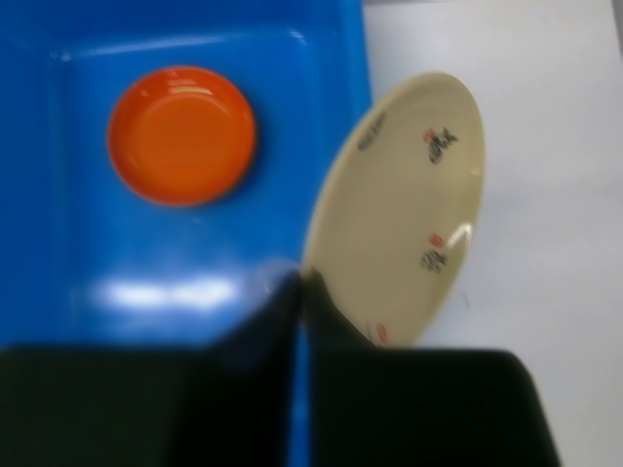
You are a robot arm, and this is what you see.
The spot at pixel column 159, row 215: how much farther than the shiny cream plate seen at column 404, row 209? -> 23.8 cm
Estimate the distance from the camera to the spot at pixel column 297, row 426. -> 6.0 cm
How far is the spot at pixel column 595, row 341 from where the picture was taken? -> 43.5 cm
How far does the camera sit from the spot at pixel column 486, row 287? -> 43.6 cm
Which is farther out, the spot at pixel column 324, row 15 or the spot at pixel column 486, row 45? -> The spot at pixel column 486, row 45
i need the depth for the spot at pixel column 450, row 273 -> 22.5 cm
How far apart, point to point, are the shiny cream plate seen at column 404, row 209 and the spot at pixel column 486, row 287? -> 29.8 cm
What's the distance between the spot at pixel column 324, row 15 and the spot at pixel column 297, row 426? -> 41.5 cm
